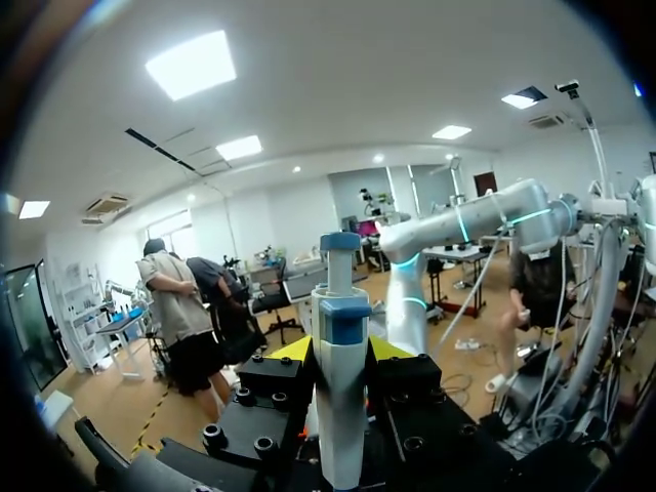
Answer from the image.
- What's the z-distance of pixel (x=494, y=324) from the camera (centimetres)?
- About 177 cm from the camera.
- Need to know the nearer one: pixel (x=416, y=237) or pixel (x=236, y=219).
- Pretty sure it's pixel (x=416, y=237).
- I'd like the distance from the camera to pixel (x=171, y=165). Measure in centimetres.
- 219 cm from the camera.
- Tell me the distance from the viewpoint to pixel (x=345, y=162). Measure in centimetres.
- The depth is 446 cm.
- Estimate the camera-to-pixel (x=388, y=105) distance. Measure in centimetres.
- Pixel (x=388, y=105) sits about 227 cm away.
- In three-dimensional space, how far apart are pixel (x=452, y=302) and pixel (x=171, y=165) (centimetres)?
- About 432 cm apart.
